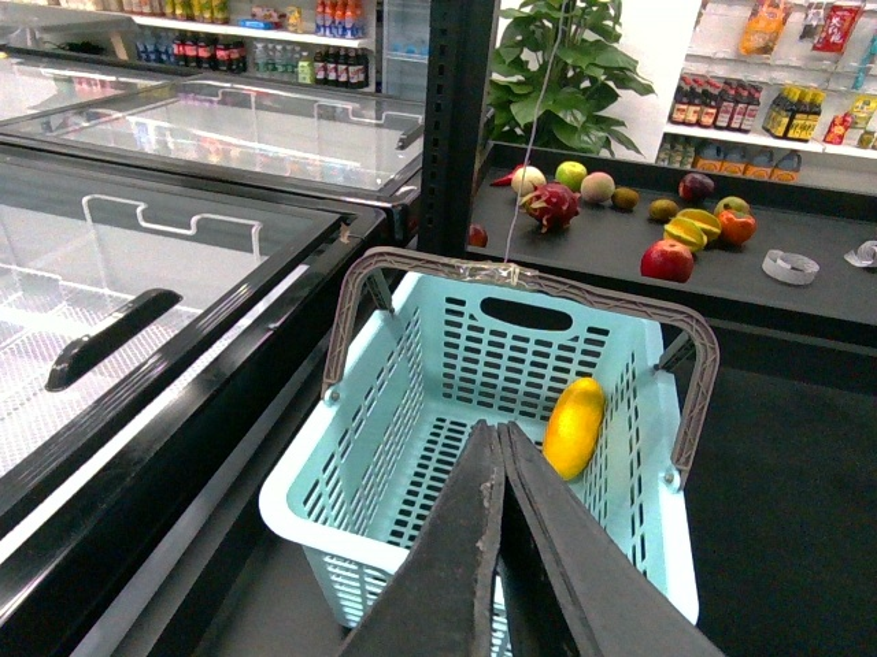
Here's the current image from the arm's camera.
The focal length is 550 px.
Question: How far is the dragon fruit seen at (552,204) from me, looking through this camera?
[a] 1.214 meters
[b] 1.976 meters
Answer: a

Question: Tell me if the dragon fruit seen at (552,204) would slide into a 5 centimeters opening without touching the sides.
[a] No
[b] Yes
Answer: a

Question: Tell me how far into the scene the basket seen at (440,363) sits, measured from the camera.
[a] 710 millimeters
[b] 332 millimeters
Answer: a

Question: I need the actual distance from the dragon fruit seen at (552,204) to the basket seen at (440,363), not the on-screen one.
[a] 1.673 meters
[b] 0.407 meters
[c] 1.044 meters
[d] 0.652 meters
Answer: d

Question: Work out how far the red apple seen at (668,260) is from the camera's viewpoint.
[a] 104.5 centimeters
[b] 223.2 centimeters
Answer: a

